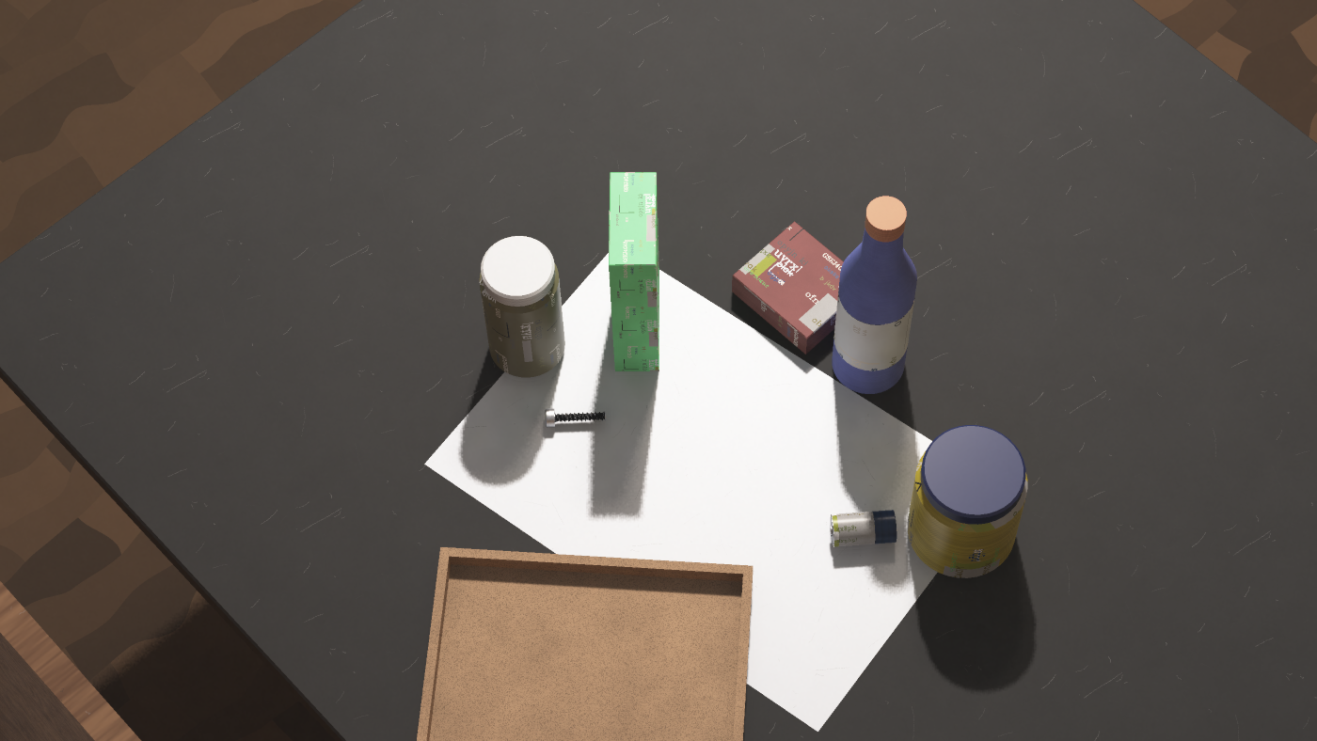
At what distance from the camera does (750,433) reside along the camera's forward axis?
80.75 inches

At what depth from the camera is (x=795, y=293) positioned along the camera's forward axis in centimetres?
208.2

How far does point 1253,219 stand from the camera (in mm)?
2142

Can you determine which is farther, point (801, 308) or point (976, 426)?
point (801, 308)

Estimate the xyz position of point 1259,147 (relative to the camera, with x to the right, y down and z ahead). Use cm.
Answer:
(51.9, -19.3, 217.7)

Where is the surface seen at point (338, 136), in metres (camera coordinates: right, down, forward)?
(-0.279, -0.204, 2.196)

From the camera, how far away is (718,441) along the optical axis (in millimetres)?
2048

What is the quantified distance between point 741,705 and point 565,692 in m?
0.137

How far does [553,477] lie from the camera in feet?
6.676

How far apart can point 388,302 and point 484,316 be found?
12.4 cm

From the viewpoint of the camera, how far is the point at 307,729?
2.591m

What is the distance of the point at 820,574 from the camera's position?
1.991 meters

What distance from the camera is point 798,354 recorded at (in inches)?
82.12

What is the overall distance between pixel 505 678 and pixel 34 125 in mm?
1288

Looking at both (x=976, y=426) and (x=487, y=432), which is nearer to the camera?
(x=976, y=426)

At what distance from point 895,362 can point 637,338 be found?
0.685 feet

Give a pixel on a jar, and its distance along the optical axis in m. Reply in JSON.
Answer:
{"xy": [522, 307], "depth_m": 1.978}
